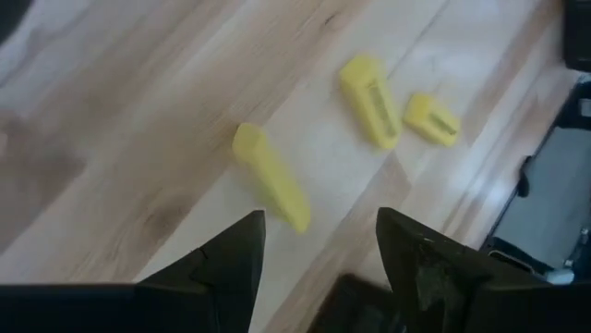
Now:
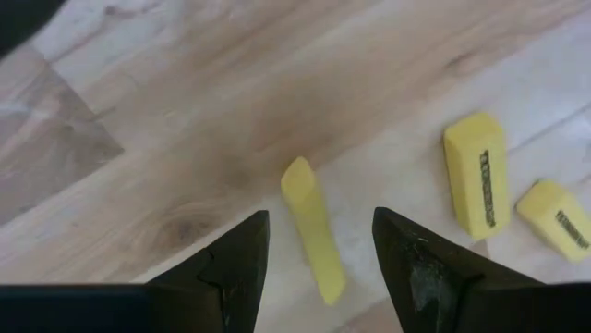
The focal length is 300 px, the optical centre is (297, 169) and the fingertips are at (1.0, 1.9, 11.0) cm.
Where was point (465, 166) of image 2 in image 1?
[361, 97]
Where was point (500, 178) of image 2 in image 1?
[388, 98]
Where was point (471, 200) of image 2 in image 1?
[373, 120]
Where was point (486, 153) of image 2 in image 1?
[372, 82]
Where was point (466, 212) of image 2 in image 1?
[373, 131]
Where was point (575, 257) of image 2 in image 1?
[450, 142]
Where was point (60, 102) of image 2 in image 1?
[7, 134]
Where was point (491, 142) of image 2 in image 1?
[373, 74]
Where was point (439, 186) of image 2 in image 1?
[347, 116]
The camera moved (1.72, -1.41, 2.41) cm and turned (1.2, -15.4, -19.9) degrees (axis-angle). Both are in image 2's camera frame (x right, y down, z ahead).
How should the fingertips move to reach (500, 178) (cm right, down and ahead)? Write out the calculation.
Match in image 1: (388, 98)
Lens distortion: small
With the camera's turn undone = (388, 98) rotated by (-1.2, 15.4, 19.9) degrees = (506, 150)
Disparity in y = 150 - 178 = -28 px
Pixels from centre = 150 - 169 = -19 px
Depth = (focal length * move down - pixels from centre * move ahead) / disparity = (300 * (-1.41) - (-19) * 2.41) / (-28) = (-423 - (-45.79)) / (-28) = -377.21 / (-28) = 13.5 cm
Right of the camera ≈ 9.3 cm
Down from the camera ≈ 0.4 cm
From the fingertips = (right, down, depth) - fingertips = (9.3, 0.4, 13.5) - (1.0, 1.9, 11.0) = (8.3, -1.5, 2.5) cm
Is that point where the fingertips would close? no
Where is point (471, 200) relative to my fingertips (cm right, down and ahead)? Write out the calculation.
Match in image 1: (373, 120)
Lens distortion: small
With the camera's turn undone = (373, 120) rotated by (-1.2, 15.4, 19.9) degrees = (479, 168)
Disparity in y = 168 - 200 = -32 px
Pixels from centre = 168 - 169 = -1 px
Depth = (focal length * move down - pixels from centre * move ahead) / disparity = (300 * (-1.41) - (-1) * 2.41) / (-32) = (-423 - (-2.41)) / (-32) = -420.59 / (-32) = 13.1 cm
Right of the camera = (x - centre x) * depth / focal length = (471 - 297) * 13.1 / 300 = 7.6 cm
Down from the camera = (y - centre y) * depth / focal length = (200 - 169) * 13.1 / 300 = 1.4 cm
From the fingertips = (right, down, depth) - fingertips = (7.6, 1.4, 13.1) - (1.0, 1.9, 11.0) = (6.6, -0.5, 2.1) cm
Is that point where the fingertips would close? no
